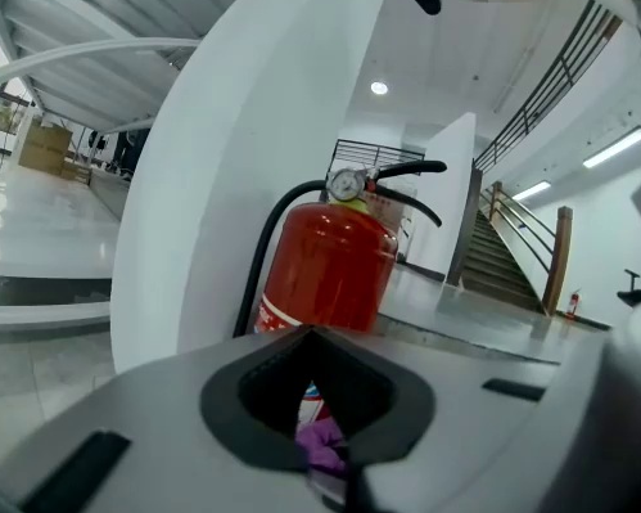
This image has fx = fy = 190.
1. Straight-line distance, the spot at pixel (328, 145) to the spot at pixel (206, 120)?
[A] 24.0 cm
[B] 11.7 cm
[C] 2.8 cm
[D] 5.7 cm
[A] 24.0 cm
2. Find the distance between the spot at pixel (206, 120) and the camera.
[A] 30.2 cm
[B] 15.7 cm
[B] 15.7 cm
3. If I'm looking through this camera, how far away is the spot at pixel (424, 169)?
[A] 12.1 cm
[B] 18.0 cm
[B] 18.0 cm
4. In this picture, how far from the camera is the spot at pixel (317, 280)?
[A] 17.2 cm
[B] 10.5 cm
[A] 17.2 cm
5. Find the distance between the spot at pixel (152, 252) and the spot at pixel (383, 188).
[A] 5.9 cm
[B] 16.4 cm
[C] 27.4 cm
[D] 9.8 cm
[C] 27.4 cm
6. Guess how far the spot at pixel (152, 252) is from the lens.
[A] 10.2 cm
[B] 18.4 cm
[B] 18.4 cm
